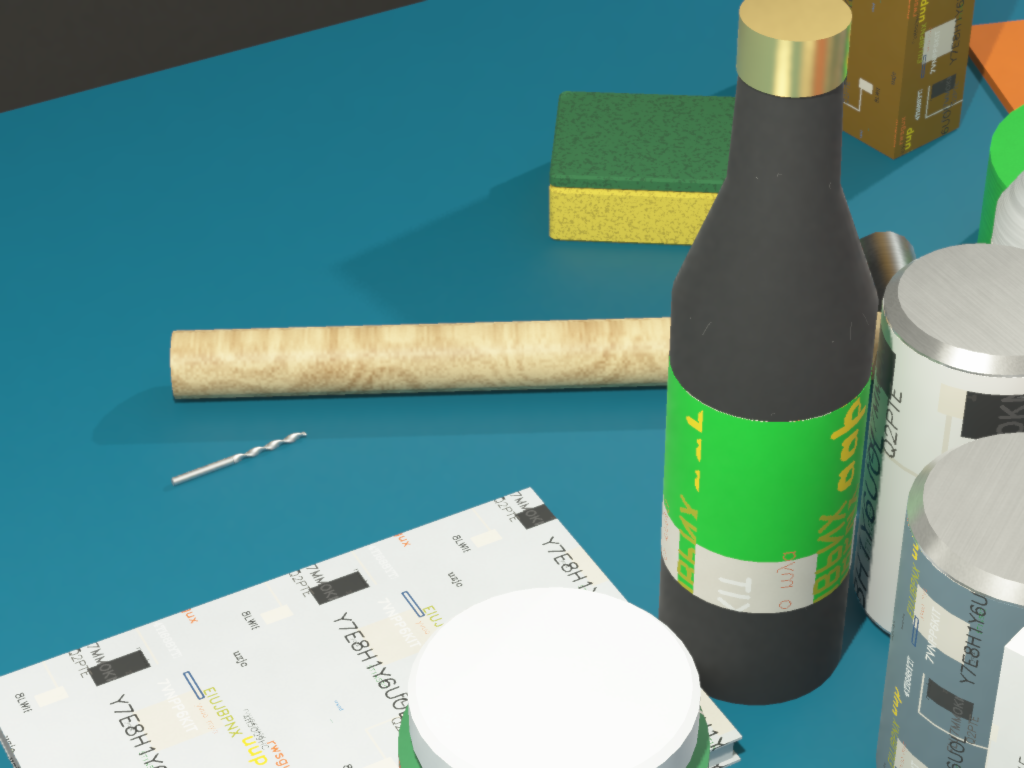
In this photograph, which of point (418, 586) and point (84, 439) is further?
point (84, 439)

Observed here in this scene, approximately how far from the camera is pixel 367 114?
3.418ft

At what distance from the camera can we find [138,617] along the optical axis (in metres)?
0.792

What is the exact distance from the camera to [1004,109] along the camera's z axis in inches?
40.98

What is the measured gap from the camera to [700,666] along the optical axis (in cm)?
75.6

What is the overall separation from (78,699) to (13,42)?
469mm

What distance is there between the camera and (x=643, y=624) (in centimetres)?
59.9

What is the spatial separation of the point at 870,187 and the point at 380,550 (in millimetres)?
305

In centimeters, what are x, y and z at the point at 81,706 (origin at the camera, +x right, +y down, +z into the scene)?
(-13.4, 10.0, 74.5)

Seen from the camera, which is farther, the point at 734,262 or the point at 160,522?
the point at 160,522

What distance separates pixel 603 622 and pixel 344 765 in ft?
0.508

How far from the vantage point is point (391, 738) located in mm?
733

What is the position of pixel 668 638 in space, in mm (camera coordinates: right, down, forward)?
(39, 63, 595)

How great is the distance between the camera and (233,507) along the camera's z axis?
2.742 feet

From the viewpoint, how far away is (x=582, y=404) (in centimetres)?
88.0

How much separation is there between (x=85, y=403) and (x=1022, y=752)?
430 millimetres

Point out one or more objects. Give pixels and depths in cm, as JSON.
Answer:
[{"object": "bottle", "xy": [770, 377], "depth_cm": 67.8}, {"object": "sponge", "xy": [637, 166], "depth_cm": 94.8}]

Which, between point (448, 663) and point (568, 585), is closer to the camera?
point (448, 663)
